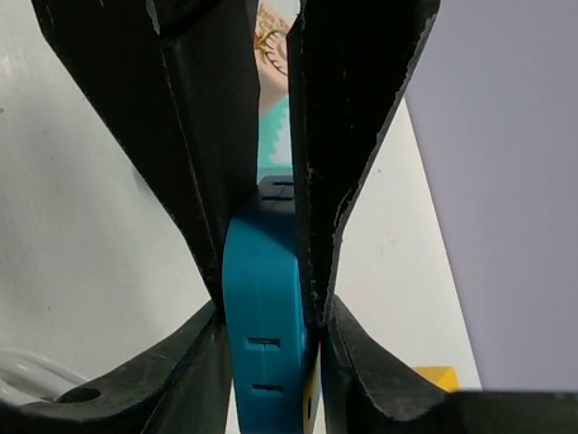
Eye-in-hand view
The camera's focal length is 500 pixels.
Need to know the nearer one: the spot at [200, 424] or the spot at [6, 364]. spot at [200, 424]
is the spot at [516, 405] nearer to camera compared to the spot at [533, 245]
Yes or no? Yes.
Range to the spot at [10, 292] (cm)? 24.9
Find the depth of the spot at [88, 292]. (in cm) 28.1
what is distance between the spot at [533, 245] and the spot at [88, 292]
(in cm) 54.2
How far away does the spot at [110, 410] sit from the point where this was shot (cm)? 6.4
I'm wondering how far the spot at [200, 424] is from the spot at [6, 364]. (in cm) 19.8
